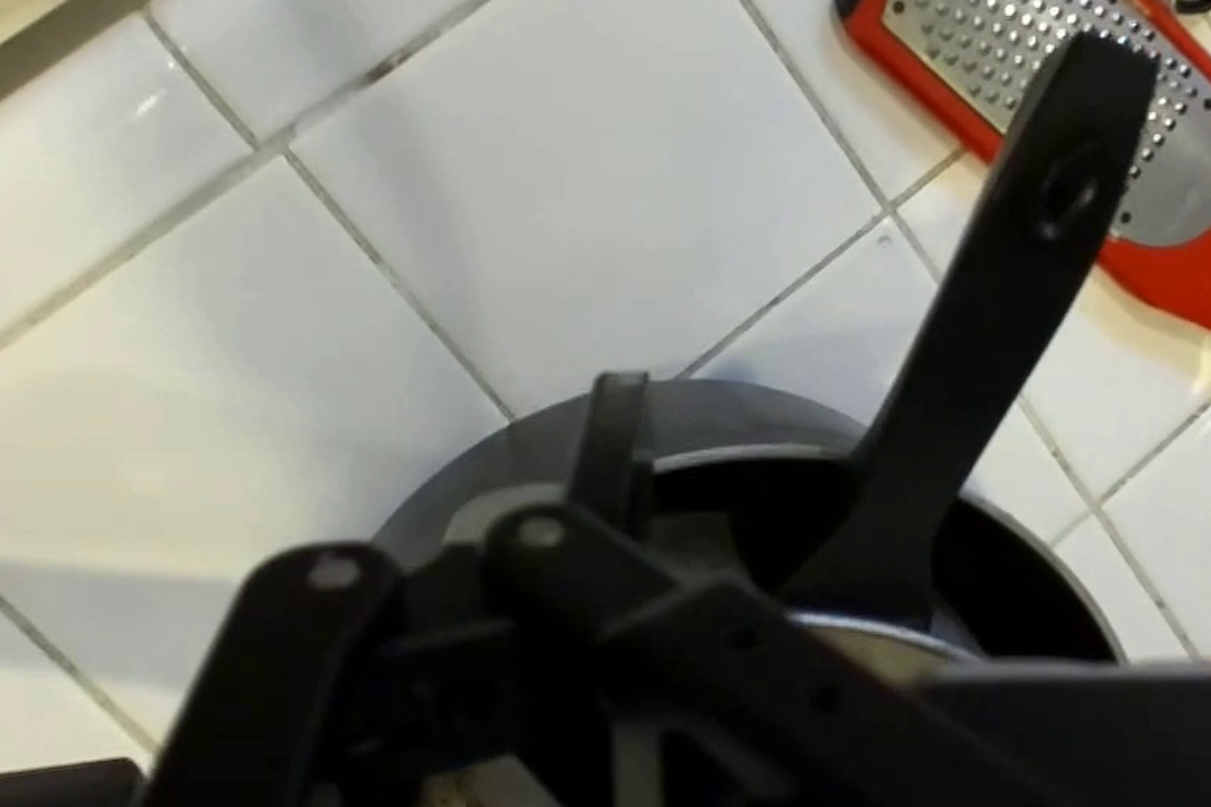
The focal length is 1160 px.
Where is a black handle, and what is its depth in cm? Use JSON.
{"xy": [1042, 217], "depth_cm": 17.9}
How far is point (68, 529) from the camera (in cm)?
26.2
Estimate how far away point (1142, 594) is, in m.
0.353
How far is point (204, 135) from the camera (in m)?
0.259
